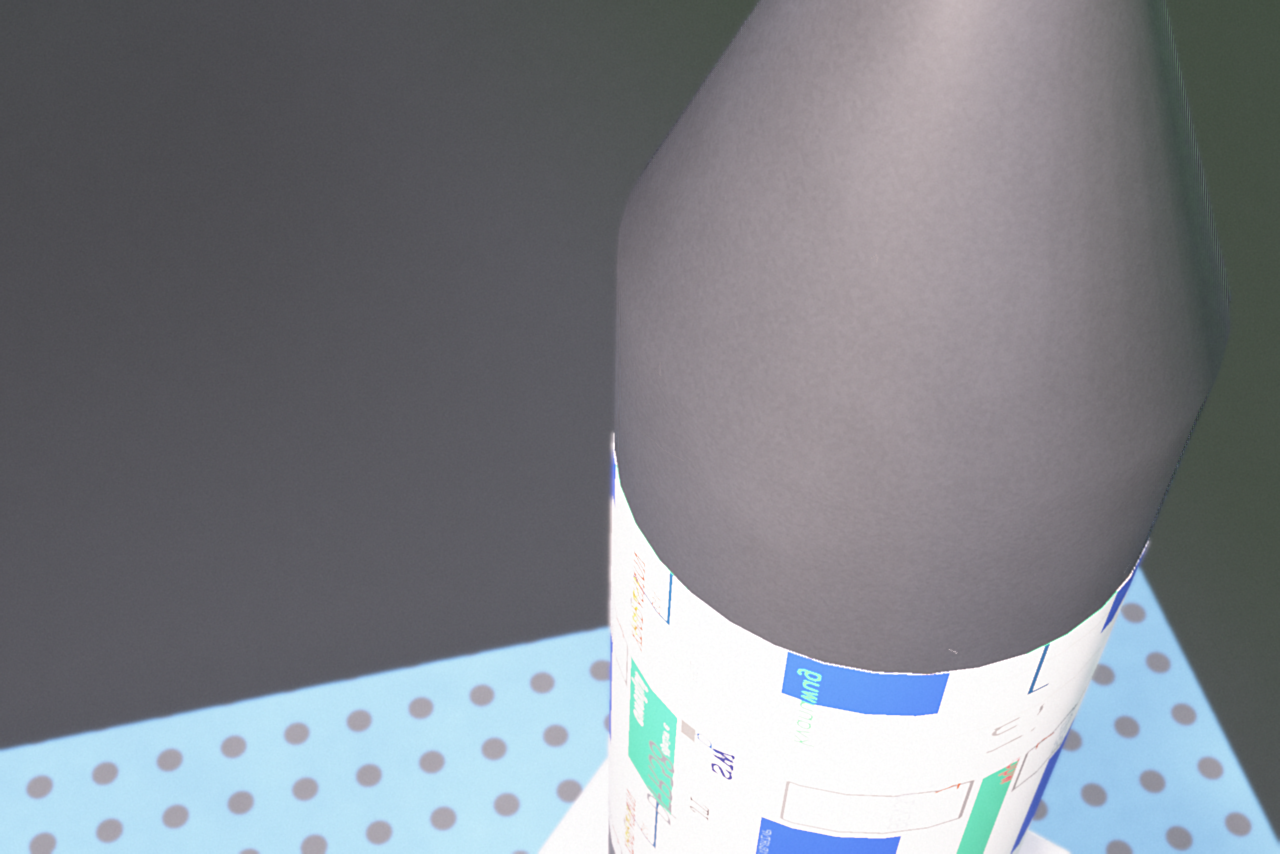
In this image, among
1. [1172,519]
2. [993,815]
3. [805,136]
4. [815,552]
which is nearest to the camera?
[805,136]

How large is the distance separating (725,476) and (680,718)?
0.203ft

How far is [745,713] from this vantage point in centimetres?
25.0

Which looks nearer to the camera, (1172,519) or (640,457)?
(640,457)

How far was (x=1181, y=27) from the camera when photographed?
2.037 meters

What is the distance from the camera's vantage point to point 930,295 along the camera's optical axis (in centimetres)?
19.1

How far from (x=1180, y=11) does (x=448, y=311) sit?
36.31 inches

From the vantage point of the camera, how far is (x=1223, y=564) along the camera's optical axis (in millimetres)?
1585

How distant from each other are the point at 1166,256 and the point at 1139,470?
0.086ft

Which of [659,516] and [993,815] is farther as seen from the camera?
[993,815]

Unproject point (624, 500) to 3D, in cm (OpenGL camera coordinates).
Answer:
(-0.2, -1.0, -24.8)

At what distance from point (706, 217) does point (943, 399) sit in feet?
0.110

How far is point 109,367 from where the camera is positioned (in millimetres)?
1697

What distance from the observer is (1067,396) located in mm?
199

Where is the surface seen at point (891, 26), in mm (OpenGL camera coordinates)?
(25, 40, -181)

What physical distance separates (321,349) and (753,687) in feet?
4.954

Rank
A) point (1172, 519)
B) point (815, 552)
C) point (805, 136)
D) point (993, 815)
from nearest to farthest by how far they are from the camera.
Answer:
point (805, 136), point (815, 552), point (993, 815), point (1172, 519)

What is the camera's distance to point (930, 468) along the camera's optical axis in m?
0.201

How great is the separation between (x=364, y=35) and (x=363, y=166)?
20.8 cm

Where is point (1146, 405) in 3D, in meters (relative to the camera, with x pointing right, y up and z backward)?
(0.057, 0.002, -0.205)

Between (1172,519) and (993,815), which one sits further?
(1172,519)

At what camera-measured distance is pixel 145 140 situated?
1.889m

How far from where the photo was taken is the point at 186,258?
70.30 inches
